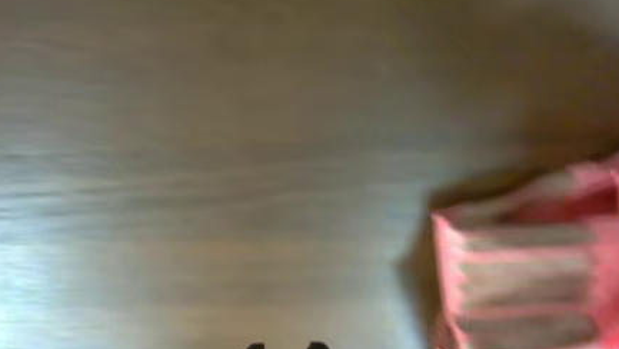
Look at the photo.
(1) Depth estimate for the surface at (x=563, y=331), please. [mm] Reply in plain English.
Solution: The surface at (x=563, y=331) has a depth from the camera of 233 mm.
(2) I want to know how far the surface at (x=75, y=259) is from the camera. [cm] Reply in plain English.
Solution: The surface at (x=75, y=259) sits 23.3 cm from the camera.
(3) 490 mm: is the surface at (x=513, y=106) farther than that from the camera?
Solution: No.
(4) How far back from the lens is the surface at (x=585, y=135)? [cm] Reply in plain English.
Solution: In this image, the depth of the surface at (x=585, y=135) is roughly 22.7 cm.
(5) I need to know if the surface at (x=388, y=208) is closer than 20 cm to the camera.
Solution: No.
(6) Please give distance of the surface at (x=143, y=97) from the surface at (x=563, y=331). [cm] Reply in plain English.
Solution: Between the surface at (x=143, y=97) and the surface at (x=563, y=331), the distance is 23.2 cm.
